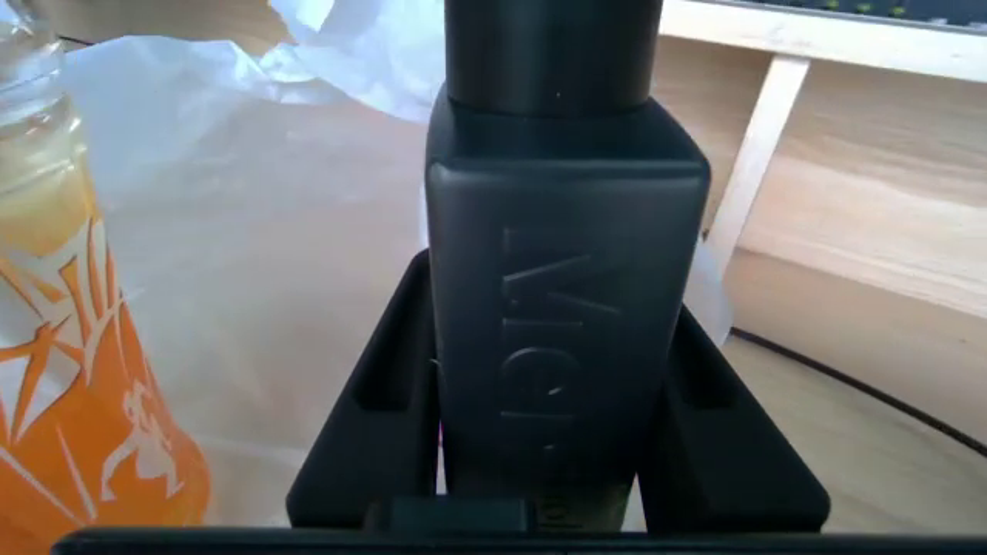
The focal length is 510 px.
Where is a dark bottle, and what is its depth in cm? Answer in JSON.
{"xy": [566, 168], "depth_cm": 5.9}
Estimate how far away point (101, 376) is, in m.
0.120
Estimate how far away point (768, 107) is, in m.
0.289
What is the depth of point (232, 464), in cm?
21.0
